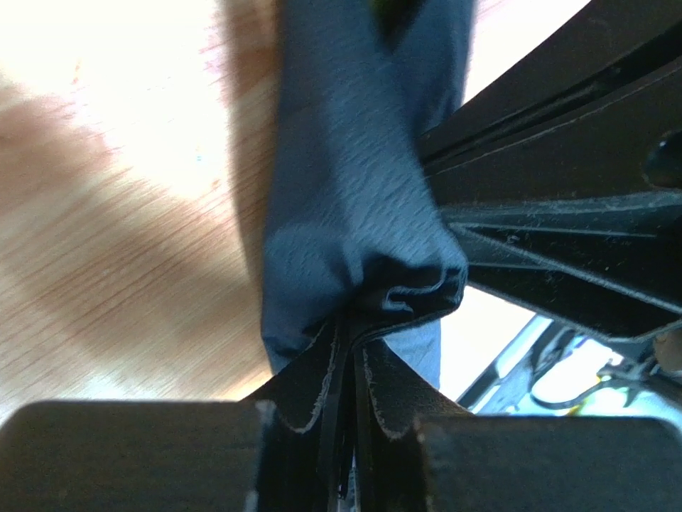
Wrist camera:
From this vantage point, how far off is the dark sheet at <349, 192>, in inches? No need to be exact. About 4 in.
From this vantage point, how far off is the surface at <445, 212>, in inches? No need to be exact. About 4 in.
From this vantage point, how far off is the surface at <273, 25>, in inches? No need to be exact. About 3 in.
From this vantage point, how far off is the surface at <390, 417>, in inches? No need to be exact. About 3 in.
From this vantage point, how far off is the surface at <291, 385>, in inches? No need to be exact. About 3 in.
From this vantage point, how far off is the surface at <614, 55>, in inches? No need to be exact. About 3 in.
